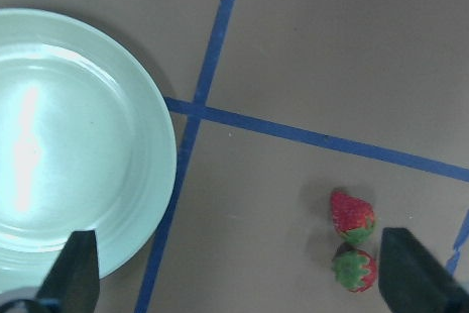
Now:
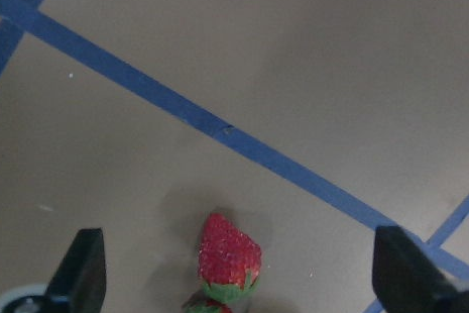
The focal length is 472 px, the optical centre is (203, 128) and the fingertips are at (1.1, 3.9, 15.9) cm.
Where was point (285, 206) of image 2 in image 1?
[377, 174]
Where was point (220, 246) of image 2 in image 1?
[344, 208]
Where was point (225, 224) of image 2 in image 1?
[343, 195]
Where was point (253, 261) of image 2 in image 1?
[368, 211]
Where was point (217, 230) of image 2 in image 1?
[339, 200]
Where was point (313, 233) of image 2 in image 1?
[402, 188]
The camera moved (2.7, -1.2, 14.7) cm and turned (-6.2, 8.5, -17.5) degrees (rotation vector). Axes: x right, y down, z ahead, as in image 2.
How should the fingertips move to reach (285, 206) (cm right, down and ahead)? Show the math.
Match in image 1: (377, 174)
Lens distortion: small
Without the rotation = (377, 174) rotated by (6.2, -8.5, 17.5) degrees = (288, 160)
Parallax in y = 160 - 206 = -46 px
Pixels from centre = 160 - 128 = 32 px
Depth = (focal length * move down - pixels from centre * move ahead) / parallax = (472 * (-1.2) - 32 * 14.7) / (-46) = (-566.4 - 470.4) / (-46) = -1036.8 / (-46) = 22.5 cm
Right of the camera = (x - centre x) * depth / focal length = (285 - 203) * 22.5 / 472 = 3.9 cm
Down from the camera = (y - centre y) * depth / focal length = (206 - 128) * 22.5 / 472 = 3.7 cm
From the fingertips = (right, down, depth) - fingertips = (3.9, 3.7, 22.5) - (1.1, 3.9, 15.9) = (2.8, -0.2, 6.6) cm
If I closed now, would that point be between the fingertips? no
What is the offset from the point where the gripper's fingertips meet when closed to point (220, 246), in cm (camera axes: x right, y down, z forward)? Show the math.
Match in image 1: (344, 208)
Lens distortion: small
Without the rotation = (344, 208) rotated by (6.2, -8.5, 17.5) degrees = (248, 182)
Parallax in y = 182 - 246 = -64 px
Pixels from centre = 182 - 128 = 54 px
Depth = (focal length * move down - pixels from centre * move ahead) / parallax = (472 * (-1.2) - 54 * 14.7) / (-64) = (-566.4 - 793.8) / (-64) = -1360.2 / (-64) = 21.3 cm
Right of the camera = (x - centre x) * depth / focal length = (220 - 203) * 21.3 / 472 = 0.8 cm
Down from the camera = (y - centre y) * depth / focal length = (246 - 128) * 21.3 / 472 = 5.3 cm
From the fingertips = (right, down, depth) - fingertips = (0.8, 5.3, 21.3) - (1.1, 3.9, 15.9) = (-0.3, 1.4, 5.4) cm
If I closed now, would that point be between the fingertips? no
